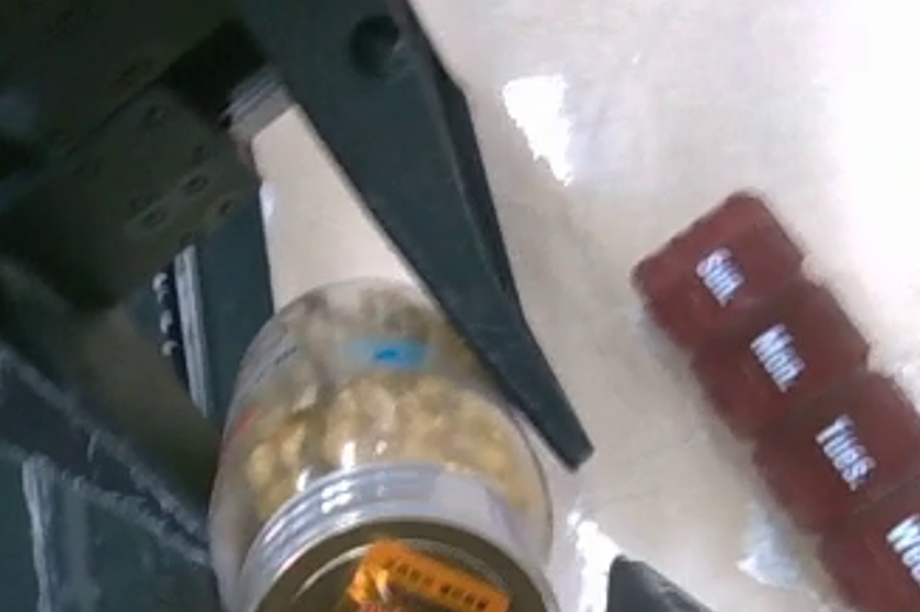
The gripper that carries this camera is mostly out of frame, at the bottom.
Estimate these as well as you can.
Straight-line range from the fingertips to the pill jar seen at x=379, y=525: 0.025 m.
